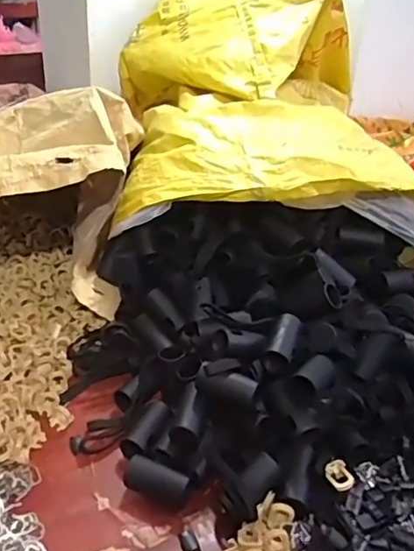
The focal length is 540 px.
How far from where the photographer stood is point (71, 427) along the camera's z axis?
603 millimetres

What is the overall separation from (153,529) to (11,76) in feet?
4.550

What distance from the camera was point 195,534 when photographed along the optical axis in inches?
20.43

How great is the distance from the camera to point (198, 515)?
0.536m

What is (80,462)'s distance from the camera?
1.874 feet

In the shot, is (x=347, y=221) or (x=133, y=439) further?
(x=347, y=221)

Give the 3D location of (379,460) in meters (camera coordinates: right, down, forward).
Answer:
(0.175, 0.187, 0.584)

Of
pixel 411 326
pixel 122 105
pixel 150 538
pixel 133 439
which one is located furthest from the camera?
pixel 122 105

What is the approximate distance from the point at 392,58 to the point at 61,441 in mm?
1274

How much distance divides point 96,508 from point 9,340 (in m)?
0.236

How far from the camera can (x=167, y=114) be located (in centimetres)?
74.3

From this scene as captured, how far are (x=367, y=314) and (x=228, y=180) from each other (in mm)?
224

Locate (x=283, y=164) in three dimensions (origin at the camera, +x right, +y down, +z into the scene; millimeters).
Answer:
(96, -141, 679)

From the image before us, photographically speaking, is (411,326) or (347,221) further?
(347,221)

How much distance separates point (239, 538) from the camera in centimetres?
50.0

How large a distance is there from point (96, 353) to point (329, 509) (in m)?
0.303

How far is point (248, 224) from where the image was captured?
71.2cm

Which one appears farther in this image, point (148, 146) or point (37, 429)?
point (148, 146)

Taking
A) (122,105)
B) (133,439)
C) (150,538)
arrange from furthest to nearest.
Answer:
(122,105)
(133,439)
(150,538)

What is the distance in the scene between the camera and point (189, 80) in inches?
33.88

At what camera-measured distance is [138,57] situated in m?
0.923

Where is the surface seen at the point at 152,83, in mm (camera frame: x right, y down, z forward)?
(-98, -345, 943)

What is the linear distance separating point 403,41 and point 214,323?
110.5 centimetres
